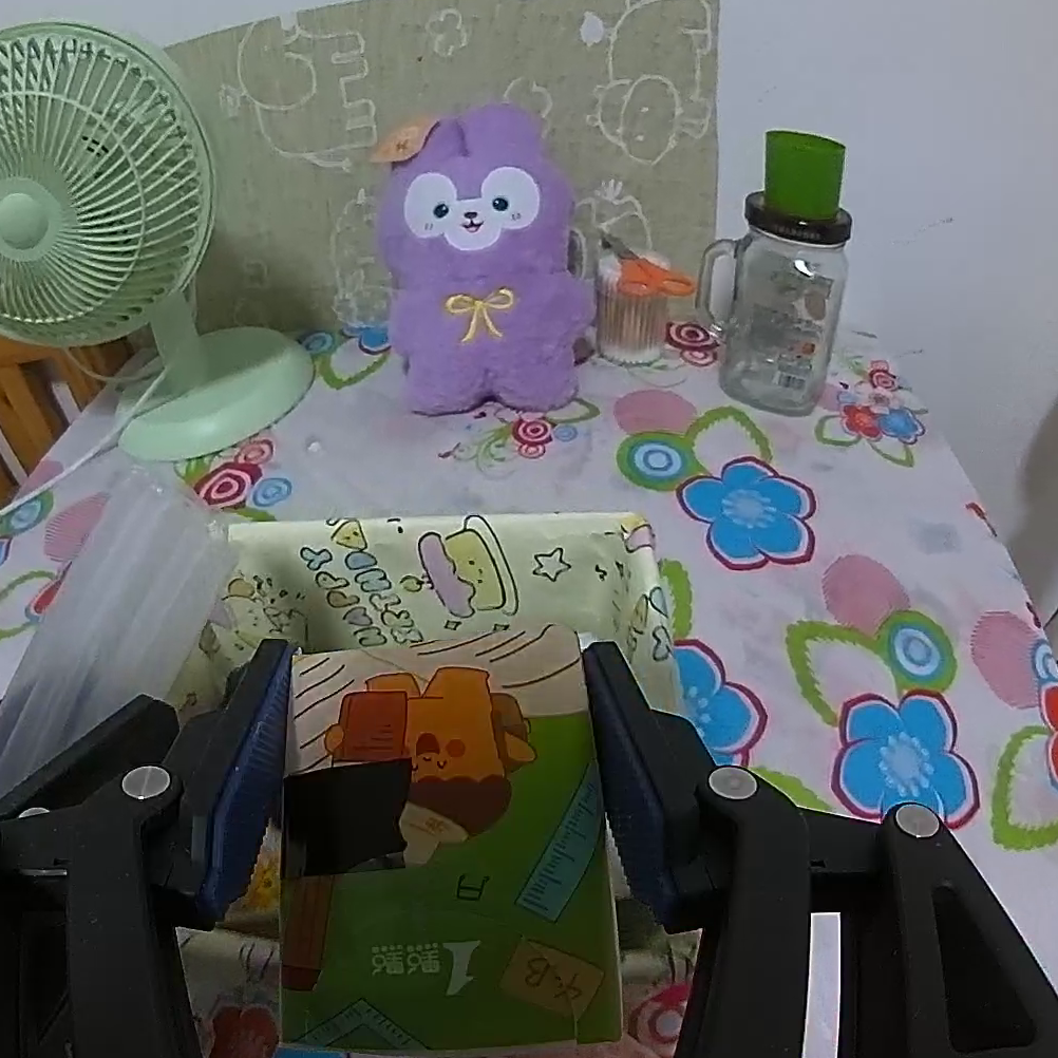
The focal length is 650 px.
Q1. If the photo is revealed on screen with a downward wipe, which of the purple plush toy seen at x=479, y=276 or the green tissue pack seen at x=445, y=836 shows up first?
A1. the purple plush toy

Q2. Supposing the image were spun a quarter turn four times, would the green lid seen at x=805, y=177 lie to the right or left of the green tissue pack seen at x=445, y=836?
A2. right

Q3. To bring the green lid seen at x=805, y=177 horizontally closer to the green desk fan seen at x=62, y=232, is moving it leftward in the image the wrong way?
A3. no

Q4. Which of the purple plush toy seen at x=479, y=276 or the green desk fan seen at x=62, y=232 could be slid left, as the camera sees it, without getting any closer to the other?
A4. the green desk fan

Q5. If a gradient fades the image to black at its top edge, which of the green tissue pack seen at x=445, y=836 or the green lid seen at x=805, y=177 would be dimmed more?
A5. the green lid

